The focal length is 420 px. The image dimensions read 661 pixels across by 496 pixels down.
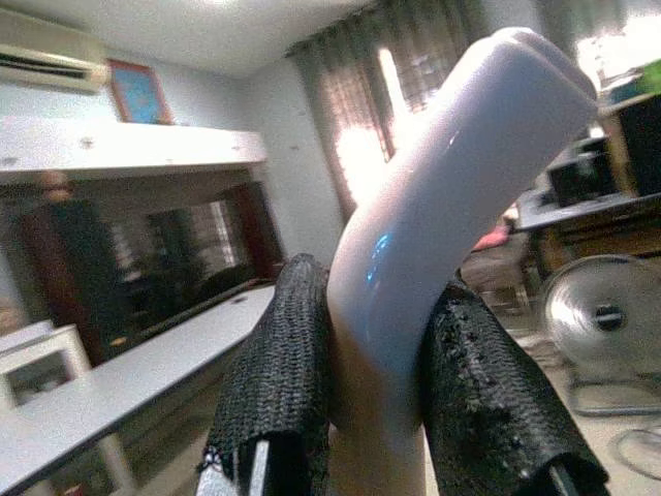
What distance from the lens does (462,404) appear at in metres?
0.06

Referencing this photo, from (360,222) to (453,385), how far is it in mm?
32

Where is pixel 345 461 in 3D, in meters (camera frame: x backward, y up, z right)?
(-0.082, -0.043, 0.003)

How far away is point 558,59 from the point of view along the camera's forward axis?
0.231 ft

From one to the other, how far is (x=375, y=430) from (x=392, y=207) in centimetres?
4.1

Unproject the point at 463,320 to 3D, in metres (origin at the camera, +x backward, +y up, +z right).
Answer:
(-0.069, -0.013, 0.022)

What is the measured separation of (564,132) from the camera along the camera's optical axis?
0.07 m

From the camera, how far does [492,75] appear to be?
70 millimetres

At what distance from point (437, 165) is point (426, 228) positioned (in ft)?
0.04

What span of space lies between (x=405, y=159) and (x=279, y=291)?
3.4 cm

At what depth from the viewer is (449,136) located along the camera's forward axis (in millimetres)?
71

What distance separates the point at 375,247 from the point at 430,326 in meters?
0.02

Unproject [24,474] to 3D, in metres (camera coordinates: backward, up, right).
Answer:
(-0.825, -0.448, -0.596)

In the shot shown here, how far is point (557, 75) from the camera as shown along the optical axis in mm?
69

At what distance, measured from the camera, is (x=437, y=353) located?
6.7cm

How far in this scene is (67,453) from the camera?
86.8 centimetres

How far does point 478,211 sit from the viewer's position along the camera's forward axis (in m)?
0.07

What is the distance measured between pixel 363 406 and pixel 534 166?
0.172 feet
